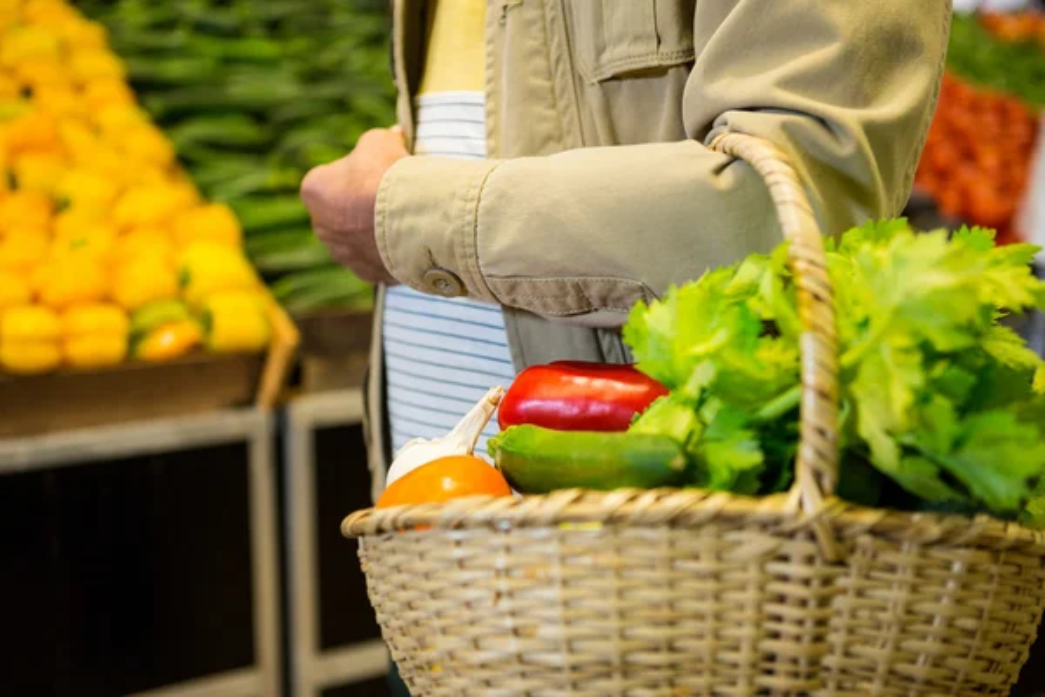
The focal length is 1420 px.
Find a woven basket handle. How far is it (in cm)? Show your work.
Pixel: (812, 323)
Opposite edges: (770, 145), (836, 556)
Span in pixels = √((836 − 770)² + (556 − 145)²) = 416 px
Physical span ≈ 20.9 cm
Distance from the camera = focal length × physical span ÷ span in pixels = 1420 × 20.9 ÷ 416 = 71.3 cm
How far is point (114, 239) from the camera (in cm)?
171.1
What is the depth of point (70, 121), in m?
1.853
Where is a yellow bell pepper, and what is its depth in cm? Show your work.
Pixel: (213, 272)
Opposite edges: (178, 272), (253, 270)
Span in pixels = √((253 − 178)² + (272 − 270)²) = 75 px
Physical span ≈ 9.1 cm
Distance from the camera = focal length × physical span ÷ span in pixels = 1420 × 9.1 ÷ 75 = 172.3 cm
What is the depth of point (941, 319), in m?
0.714
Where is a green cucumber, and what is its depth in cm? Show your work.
Pixel: (586, 459)
Opposite edges: (490, 452), (685, 464)
Span in pixels = √((685 − 490)² + (464 − 452)²) = 195 px
Physical span ≈ 10.9 cm
Distance from the camera = focal length × physical span ÷ span in pixels = 1420 × 10.9 ÷ 195 = 79.4 cm
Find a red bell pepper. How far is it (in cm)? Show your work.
Pixel: (579, 396)
Opposite edges: (500, 403), (666, 391)
Span in pixels = √((666 − 500)² + (403 − 391)²) = 166 px
Physical span ≈ 10.1 cm
Distance from the camera = focal length × physical span ÷ span in pixels = 1420 × 10.1 ÷ 166 = 86.4 cm
